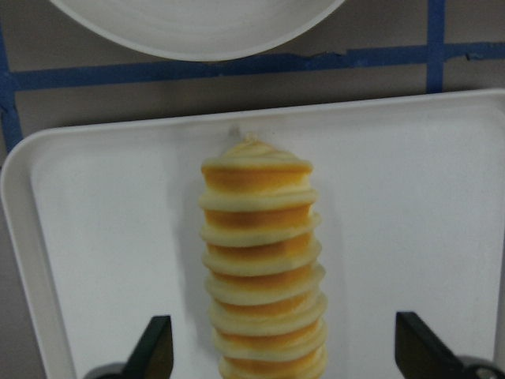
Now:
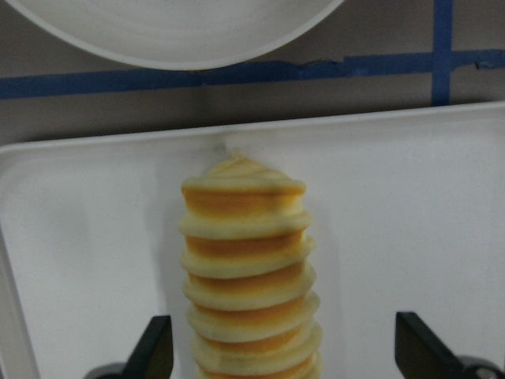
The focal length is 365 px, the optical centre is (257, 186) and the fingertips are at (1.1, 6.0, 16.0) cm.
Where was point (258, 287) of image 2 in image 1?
[270, 255]
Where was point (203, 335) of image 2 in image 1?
[220, 300]
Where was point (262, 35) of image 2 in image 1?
[273, 30]
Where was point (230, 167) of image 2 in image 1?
[245, 149]
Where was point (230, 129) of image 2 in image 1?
[244, 114]
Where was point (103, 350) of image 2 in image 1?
[128, 319]
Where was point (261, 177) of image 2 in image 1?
[272, 156]
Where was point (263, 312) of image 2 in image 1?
[275, 277]
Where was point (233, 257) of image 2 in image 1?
[247, 228]
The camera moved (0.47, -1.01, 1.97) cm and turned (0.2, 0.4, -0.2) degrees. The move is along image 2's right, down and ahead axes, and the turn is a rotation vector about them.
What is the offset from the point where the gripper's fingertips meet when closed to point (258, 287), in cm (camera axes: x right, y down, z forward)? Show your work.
In image 1: (270, 255)
Lens distortion: small
Without the rotation = (270, 255) rotated by (-0.2, -0.4, 0.2) degrees = (267, 256)
Disparity in y = 256 - 287 = -31 px
Pixels from centre = 256 - 186 = 70 px
Depth = (focal length * move down - pixels from centre * move ahead) / disparity = (365 * (-1.01) - 70 * 1.97) / (-31) = (-368.65 - 137.9) / (-31) = -506.55 / (-31) = 16.3 cm
Right of the camera = (x - centre x) * depth / focal length = (258 - 257) * 16.3 / 365 = 0.0 cm
Down from the camera = (y - centre y) * depth / focal length = (287 - 186) * 16.3 / 365 = 4.5 cm
Offset = (right, down, depth) - fingertips = (0.0, 4.5, 16.3) - (1.1, 6.0, 16.0) = (-1.1, -1.5, 0.3) cm
Would closing now pinch that exact spot? maybe
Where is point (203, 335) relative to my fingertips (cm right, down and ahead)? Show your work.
In image 1: (220, 300)
Lens distortion: small
Without the rotation = (220, 300) rotated by (-0.2, -0.4, 0.2) degrees = (217, 301)
Disparity in y = 301 - 335 = -34 px
Pixels from centre = 301 - 186 = 115 px
Depth = (focal length * move down - pixels from centre * move ahead) / disparity = (365 * (-1.01) - 115 * 1.97) / (-34) = (-368.65 - 226.55) / (-34) = -595.2 / (-34) = 17.5 cm
Right of the camera = (x - centre x) * depth / focal length = (203 - 257) * 17.5 / 365 = -2.6 cm
Down from the camera = (y - centre y) * depth / focal length = (335 - 186) * 17.5 / 365 = 7.1 cm
Offset = (right, down, depth) - fingertips = (-2.6, 7.1, 17.5) - (1.1, 6.0, 16.0) = (-3.7, 1.1, 1.5) cm
Would closing now pinch that exact spot? maybe
